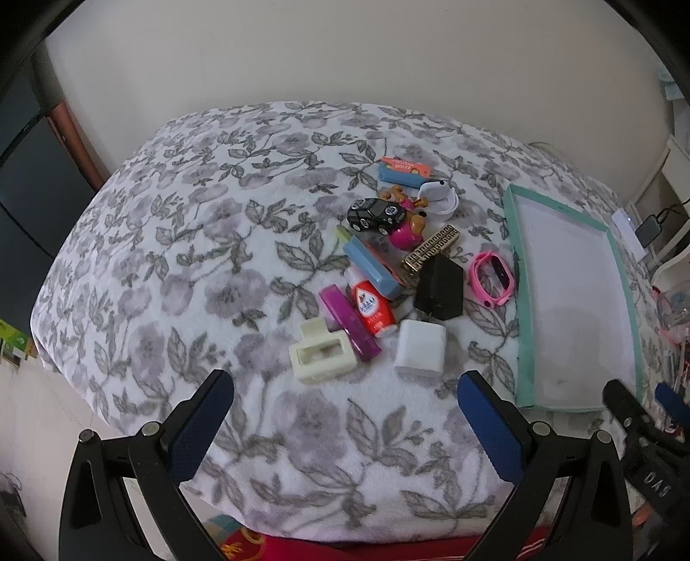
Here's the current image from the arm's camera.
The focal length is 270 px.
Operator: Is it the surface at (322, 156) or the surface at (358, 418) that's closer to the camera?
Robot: Closer: the surface at (358, 418)
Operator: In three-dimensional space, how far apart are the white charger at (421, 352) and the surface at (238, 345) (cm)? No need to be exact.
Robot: Around 17 centimetres, point to point.
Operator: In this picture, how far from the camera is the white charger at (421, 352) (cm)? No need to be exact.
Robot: 21 centimetres.
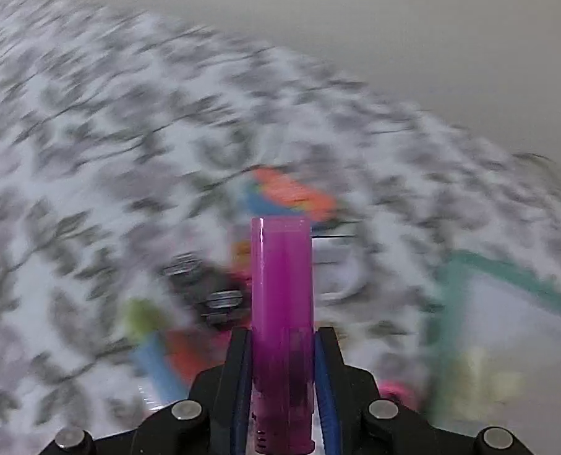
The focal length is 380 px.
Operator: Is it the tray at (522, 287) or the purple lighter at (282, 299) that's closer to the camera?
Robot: Closer: the purple lighter
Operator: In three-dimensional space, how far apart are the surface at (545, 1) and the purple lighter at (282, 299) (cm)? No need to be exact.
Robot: Around 48 centimetres, point to point.
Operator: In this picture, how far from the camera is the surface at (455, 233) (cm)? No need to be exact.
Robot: 34 centimetres.
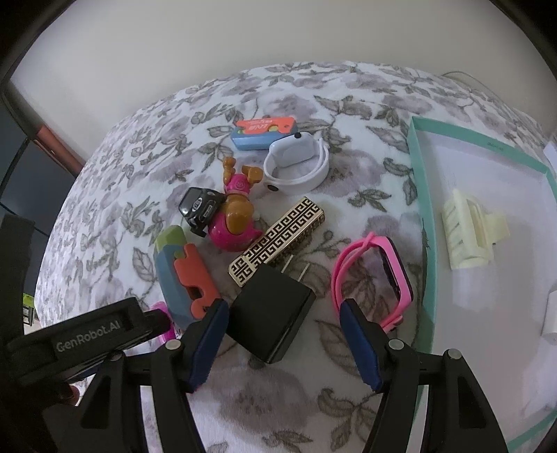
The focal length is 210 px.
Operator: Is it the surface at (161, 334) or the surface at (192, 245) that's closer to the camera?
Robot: Closer: the surface at (161, 334)
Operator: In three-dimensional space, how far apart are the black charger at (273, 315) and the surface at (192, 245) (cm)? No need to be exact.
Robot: Around 10 centimetres, point to point.
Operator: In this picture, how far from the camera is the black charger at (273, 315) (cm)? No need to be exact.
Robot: 12 centimetres.
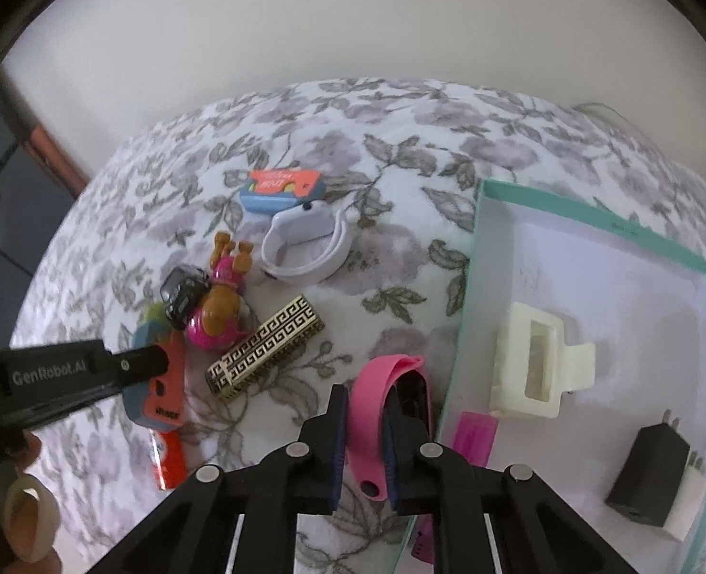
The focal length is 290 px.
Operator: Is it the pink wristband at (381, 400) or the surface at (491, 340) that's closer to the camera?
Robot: Closer: the pink wristband at (381, 400)
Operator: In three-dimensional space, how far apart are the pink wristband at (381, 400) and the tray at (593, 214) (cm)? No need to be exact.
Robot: Around 18 centimetres, point to point.
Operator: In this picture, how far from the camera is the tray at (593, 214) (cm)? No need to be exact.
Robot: 14 centimetres.
